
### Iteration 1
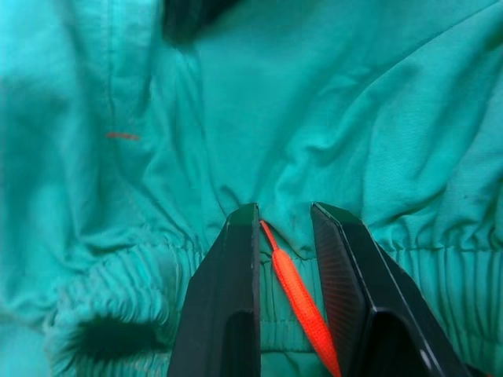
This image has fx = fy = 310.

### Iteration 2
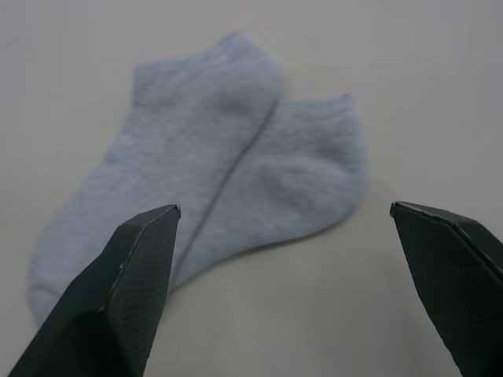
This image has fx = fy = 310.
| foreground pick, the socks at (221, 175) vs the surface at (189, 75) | The socks at (221, 175). |
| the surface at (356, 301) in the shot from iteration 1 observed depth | 6.4 cm. |
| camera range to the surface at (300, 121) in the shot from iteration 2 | 13.9 cm. |
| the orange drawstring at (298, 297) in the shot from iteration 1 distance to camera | 8.6 cm. |
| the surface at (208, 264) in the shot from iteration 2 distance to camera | 13.0 cm. |
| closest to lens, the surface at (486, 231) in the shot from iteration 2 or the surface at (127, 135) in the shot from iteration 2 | The surface at (486, 231) in the shot from iteration 2. |
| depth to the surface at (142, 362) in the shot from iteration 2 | 6.7 cm. |
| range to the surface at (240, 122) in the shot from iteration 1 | 10.3 cm. |
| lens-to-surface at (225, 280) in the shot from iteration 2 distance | 12.7 cm. |
